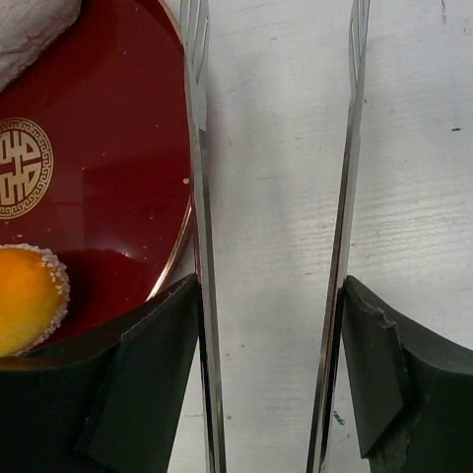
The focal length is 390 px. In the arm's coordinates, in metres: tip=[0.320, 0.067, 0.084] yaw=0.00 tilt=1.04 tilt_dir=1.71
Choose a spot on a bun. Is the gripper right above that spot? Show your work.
Bun: pixel (6, 301)
Spot straight below the gripper: (303, 288)
Offset right in the picture: about -0.141 m
Offset up in the picture: about -0.009 m
Picture right, in the arm's axes = (cos(yaw), sin(yaw)) = (cos(0.00), sin(0.00)) = (1.000, 0.000)
Picture up, in the arm's axes = (-sin(yaw), cos(yaw)) = (0.000, 1.000)
Move = offset right * picture right + offset up * picture up = -0.141 * (1.000, 0.000) + (-0.009) * (0.000, 1.000) = (-0.141, -0.009) m
Target = tip + move = (0.320, 0.067) + (-0.141, -0.009) = (0.179, 0.058) m
Length of the move = sqrt((-0.141)^2 + (-0.009)^2) = 0.141 m
Lined up (within 0.02 m)? 0.141 >= 0.02, so no
